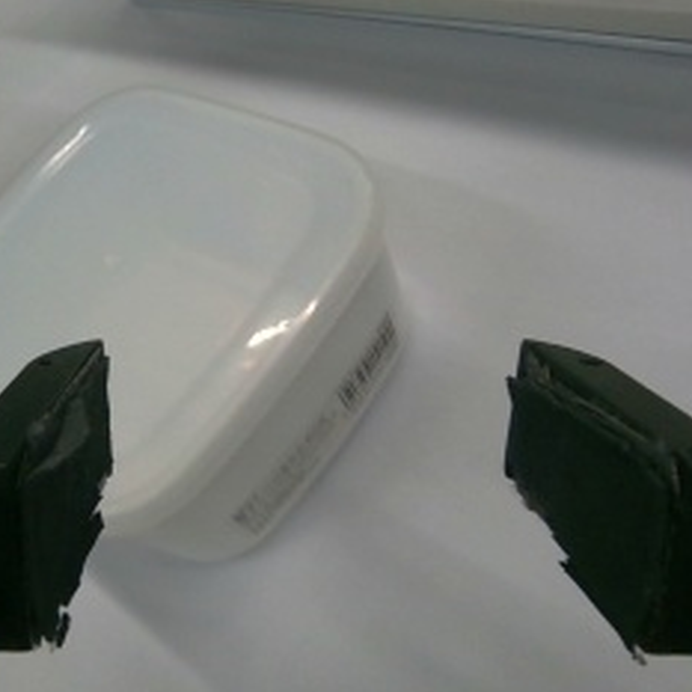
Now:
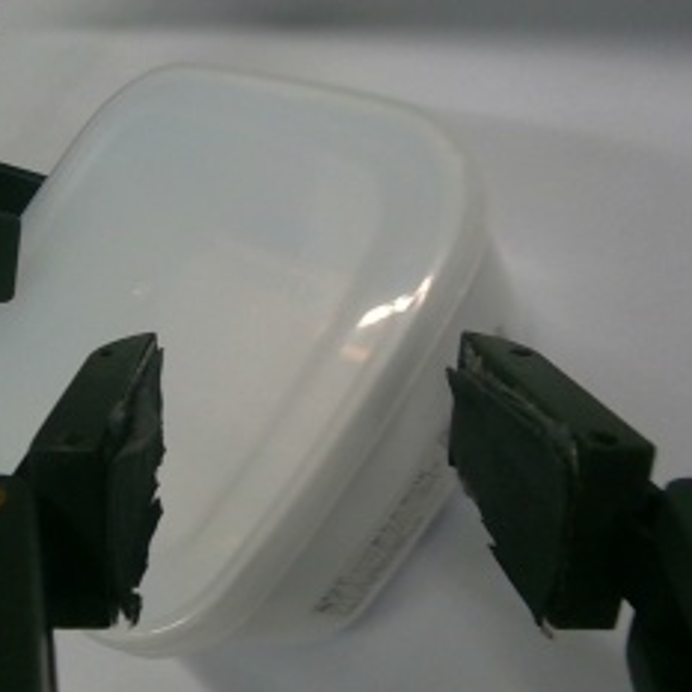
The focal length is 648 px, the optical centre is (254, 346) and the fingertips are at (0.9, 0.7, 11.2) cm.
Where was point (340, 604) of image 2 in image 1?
[252, 519]
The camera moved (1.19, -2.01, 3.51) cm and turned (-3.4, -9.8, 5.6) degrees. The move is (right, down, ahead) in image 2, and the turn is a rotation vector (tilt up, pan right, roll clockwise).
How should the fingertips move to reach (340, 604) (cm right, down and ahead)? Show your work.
Match in image 1: (252, 519)
Lens distortion: small
With the camera's turn undone = (252, 519) rotated by (3.4, 9.8, -5.6) degrees = (378, 475)
Parallax in y = 475 - 604 = -129 px
Pixels from centre = 475 - 346 = 129 px
Depth = (focal length * move down - pixels from centre * move ahead) / parallax = (648 * (-2.01) - 129 * 3.51) / (-129) = (-1302.48 - 452.79) / (-129) = -1755.27 / (-129) = 13.6 cm
Right of the camera = (x - centre x) * depth / focal length = (340 - 254) * 13.6 / 648 = 1.8 cm
Down from the camera = (y - centre y) * depth / focal length = (604 - 346) * 13.6 / 648 = 5.4 cm
From the fingertips = (right, down, depth) - fingertips = (1.8, 5.4, 13.6) - (0.9, 0.7, 11.2) = (0.9, 4.7, 2.4) cm
Would closing now pinch that exact spot? no
